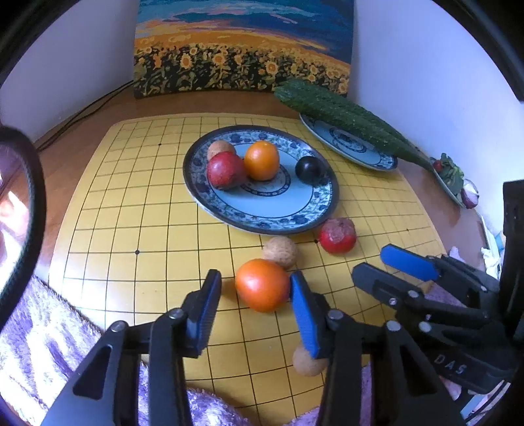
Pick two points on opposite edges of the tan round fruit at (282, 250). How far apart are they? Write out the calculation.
Real span ≈ 2.3 cm
Endpoints: (265, 243), (296, 257)
Span in pixels = √((296 − 265)² + (257 − 243)²) = 34 px
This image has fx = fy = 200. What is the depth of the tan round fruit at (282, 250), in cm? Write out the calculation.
Depth = focal length × real span / span in pixels = 200 × 2.3 / 34 = 13.5 cm
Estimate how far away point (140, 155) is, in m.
0.186
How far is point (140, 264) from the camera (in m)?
0.125
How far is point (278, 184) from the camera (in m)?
0.185
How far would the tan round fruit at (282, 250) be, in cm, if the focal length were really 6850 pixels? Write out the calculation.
Depth = focal length × real span / span in pixels = 6850 × 2.3 / 34 = 463.4 cm
